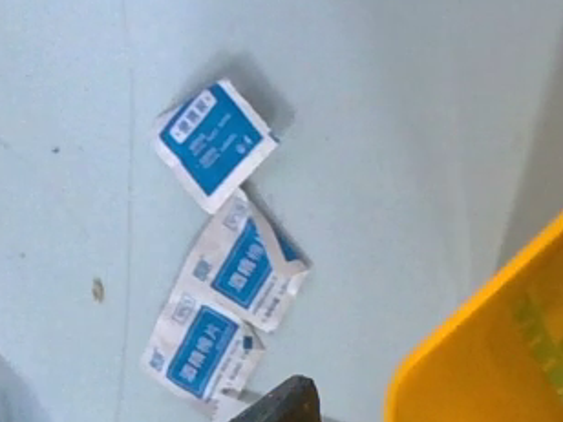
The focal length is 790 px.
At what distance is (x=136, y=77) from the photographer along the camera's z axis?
374 mm

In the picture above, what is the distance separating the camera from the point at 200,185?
1.176ft

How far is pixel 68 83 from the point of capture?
1.269 ft

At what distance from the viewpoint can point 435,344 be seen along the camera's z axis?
19.6 centimetres

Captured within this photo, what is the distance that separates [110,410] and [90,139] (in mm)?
123

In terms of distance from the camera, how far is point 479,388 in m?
0.255

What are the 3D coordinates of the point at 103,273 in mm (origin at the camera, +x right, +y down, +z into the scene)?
(-78, 29, 382)

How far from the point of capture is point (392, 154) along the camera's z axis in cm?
32.9

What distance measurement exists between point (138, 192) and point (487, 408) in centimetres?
19.2

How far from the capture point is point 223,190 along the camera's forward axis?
354mm

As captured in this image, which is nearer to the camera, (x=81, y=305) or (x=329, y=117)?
(x=329, y=117)

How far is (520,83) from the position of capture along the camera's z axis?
12.14 inches

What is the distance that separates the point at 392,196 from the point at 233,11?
104mm

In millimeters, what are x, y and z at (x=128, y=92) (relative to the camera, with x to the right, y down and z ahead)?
(-64, -51, 375)

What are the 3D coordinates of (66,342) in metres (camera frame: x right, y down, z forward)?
(-0.097, 0.062, 0.390)

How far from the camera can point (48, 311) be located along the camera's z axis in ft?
1.292

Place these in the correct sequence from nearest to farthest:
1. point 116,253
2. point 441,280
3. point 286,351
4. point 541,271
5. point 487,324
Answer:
point 487,324
point 541,271
point 441,280
point 286,351
point 116,253

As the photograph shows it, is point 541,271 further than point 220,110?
No

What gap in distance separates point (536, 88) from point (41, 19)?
0.223 meters

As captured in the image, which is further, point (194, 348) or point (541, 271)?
point (194, 348)

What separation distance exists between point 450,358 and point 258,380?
0.143 metres

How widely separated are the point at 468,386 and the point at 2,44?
0.885 feet

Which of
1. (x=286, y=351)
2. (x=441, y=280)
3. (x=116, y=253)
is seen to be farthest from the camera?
(x=116, y=253)
